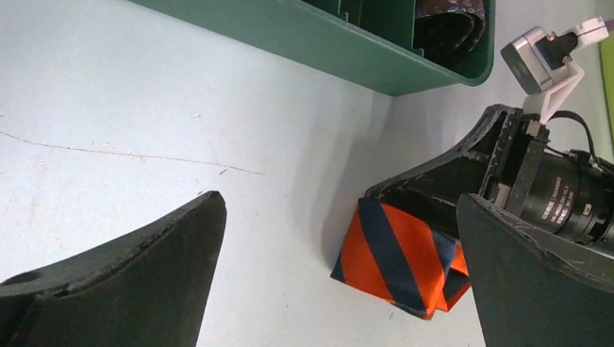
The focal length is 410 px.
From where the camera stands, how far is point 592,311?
66 mm

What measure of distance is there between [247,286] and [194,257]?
14.9cm

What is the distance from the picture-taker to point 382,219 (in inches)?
10.66

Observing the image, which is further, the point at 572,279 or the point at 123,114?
the point at 123,114

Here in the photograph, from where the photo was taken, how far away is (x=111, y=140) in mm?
234

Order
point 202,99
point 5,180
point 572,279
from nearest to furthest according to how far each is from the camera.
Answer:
point 572,279
point 5,180
point 202,99

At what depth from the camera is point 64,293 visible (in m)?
0.07

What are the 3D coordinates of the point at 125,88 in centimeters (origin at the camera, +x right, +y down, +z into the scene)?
(-10.3, -4.9, 23.9)

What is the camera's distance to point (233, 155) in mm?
268

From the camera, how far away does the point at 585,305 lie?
68 millimetres

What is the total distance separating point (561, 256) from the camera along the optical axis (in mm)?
84

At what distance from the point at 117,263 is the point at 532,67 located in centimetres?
26.8

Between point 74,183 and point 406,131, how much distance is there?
244 millimetres

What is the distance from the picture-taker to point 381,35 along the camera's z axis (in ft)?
0.96

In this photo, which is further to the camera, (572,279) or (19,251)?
(19,251)

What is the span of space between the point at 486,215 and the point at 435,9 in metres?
0.19

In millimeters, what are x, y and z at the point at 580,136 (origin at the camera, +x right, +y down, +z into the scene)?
(363, -49, 503)

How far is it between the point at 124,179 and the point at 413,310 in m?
0.19

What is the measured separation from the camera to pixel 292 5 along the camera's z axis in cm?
20.2

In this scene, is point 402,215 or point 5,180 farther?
point 402,215

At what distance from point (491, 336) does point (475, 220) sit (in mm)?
34

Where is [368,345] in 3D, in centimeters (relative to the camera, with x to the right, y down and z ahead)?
(4.7, 13.0, 31.0)

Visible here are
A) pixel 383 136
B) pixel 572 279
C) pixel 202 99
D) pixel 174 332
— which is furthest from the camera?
pixel 383 136
